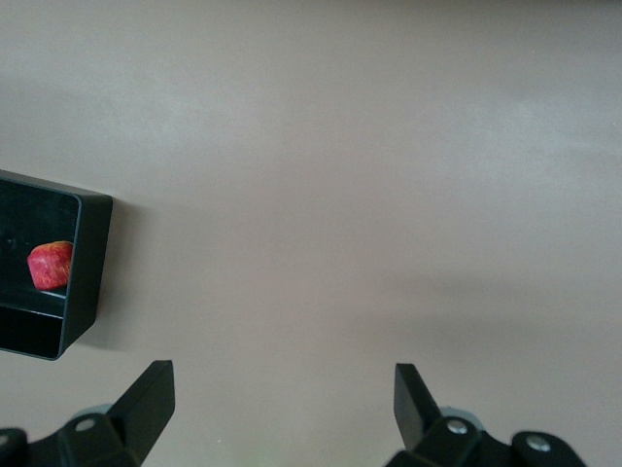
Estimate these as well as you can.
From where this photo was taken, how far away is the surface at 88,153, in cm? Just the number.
58.2
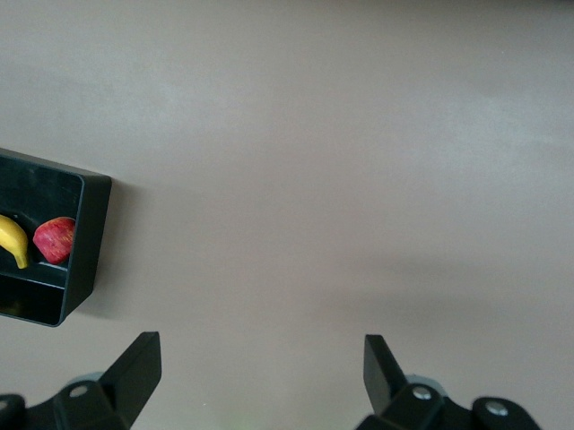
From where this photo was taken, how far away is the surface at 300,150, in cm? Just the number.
58.6
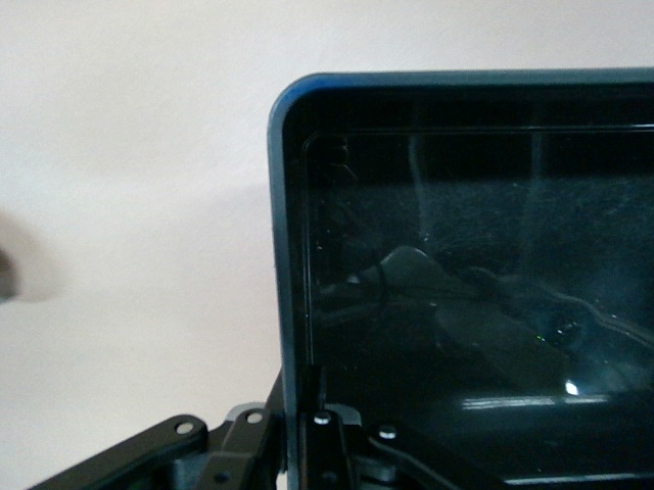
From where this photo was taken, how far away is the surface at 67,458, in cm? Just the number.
37.0
